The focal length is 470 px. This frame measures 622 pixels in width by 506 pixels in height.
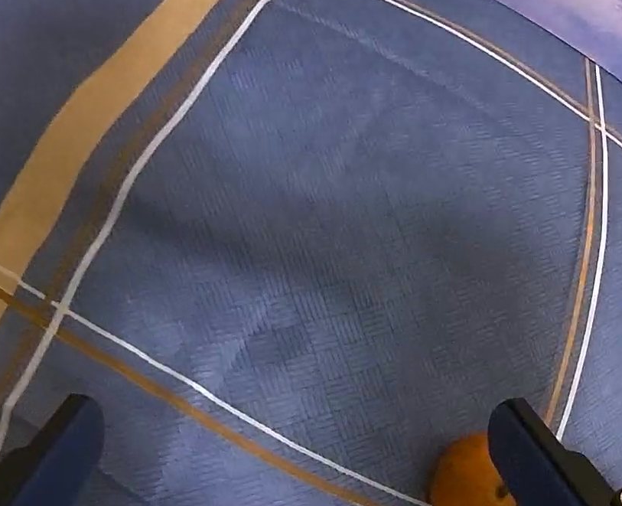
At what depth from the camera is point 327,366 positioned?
6.24 inches

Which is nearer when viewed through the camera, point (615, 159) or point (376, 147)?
point (376, 147)

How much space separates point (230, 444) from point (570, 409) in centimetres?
14.1

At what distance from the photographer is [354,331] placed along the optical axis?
0.165 meters

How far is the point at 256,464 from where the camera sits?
143 millimetres

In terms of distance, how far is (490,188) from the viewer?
0.198 meters

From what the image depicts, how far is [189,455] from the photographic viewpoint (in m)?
0.139

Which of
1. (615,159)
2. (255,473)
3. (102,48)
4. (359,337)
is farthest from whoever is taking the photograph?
(615,159)

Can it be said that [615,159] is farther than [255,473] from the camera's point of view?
Yes

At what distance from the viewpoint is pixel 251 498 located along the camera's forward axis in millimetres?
138

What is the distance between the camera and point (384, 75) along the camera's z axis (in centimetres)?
20.8

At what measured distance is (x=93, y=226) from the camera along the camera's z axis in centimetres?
15.7

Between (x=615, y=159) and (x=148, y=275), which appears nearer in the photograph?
(x=148, y=275)

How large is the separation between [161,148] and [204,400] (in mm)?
96

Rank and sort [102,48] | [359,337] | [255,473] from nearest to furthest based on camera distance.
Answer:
[255,473], [359,337], [102,48]

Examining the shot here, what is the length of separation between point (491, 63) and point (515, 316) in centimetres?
14.0

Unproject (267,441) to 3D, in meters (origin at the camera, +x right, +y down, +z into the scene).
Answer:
(-0.014, 0.062, 0.146)

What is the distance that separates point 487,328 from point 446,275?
0.027 m

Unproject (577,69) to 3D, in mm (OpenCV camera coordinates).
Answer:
(173, -119, 253)

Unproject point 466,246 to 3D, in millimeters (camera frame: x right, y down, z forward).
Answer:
(64, -3, 185)

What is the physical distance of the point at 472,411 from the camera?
0.163 metres

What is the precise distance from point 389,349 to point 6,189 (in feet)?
0.523

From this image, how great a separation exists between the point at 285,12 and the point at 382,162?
94 millimetres
